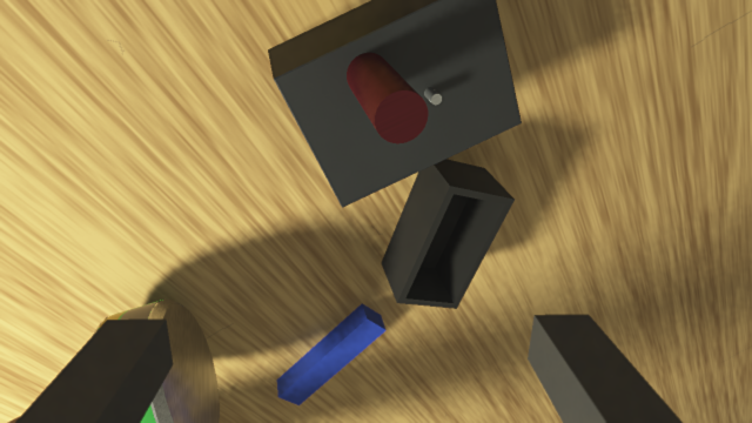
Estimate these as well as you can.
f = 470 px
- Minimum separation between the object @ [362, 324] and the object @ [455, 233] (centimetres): 3.3
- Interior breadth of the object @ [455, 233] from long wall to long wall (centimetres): 3.1
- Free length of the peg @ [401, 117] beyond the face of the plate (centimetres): 4.6
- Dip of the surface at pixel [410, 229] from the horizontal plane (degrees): 90
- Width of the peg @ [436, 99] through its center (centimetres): 0.4
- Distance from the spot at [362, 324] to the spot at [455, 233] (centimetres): 8.2
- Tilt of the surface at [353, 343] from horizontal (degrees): 0
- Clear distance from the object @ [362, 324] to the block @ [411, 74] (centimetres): 10.5
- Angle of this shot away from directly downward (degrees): 35
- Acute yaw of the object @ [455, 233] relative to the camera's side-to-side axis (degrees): 71
